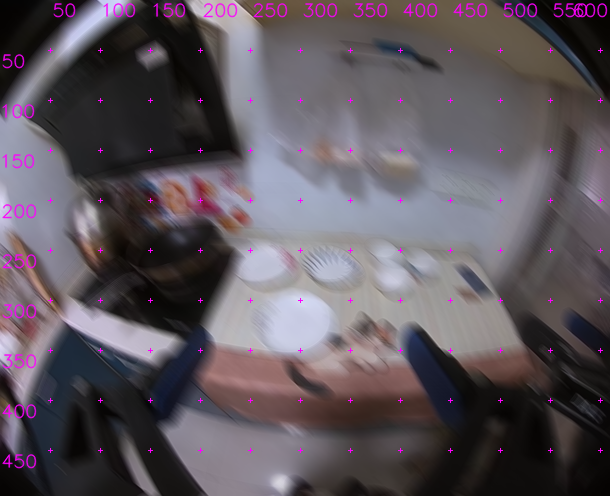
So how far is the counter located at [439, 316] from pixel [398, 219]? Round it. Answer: 37 centimetres.
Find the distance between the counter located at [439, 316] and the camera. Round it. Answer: 59 centimetres.
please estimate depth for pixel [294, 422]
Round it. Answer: 52 centimetres.
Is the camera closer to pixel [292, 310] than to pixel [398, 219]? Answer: Yes.
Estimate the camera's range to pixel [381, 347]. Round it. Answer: 53 centimetres.
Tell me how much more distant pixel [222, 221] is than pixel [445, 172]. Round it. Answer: 20 centimetres.
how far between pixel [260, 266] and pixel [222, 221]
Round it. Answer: 25 centimetres.
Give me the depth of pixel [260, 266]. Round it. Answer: 77 centimetres.
